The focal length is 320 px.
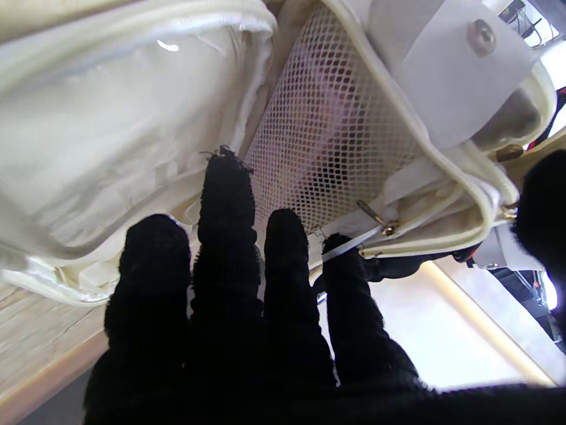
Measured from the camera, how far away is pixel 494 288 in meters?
1.092

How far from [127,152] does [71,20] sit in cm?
6.7

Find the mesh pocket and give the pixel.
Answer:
(323, 118)

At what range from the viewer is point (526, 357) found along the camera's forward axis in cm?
101.6

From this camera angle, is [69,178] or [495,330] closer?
[69,178]

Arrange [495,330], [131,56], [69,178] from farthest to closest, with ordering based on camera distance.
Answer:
[495,330] → [69,178] → [131,56]

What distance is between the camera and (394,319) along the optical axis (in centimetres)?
81.9

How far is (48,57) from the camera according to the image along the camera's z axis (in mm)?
85

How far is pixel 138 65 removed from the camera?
0.362 ft

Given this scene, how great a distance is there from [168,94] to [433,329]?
36.98 inches

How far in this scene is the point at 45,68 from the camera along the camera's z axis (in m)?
0.087

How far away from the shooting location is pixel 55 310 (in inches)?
10.38

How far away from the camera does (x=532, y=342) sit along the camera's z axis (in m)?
1.046

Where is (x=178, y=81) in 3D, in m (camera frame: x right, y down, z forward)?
(-0.043, -0.053, 0.131)

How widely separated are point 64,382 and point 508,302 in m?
1.254

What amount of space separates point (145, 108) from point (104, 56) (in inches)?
1.32

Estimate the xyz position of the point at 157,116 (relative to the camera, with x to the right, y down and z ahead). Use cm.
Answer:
(-5.4, -4.1, 13.9)

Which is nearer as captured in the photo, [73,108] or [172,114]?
[73,108]
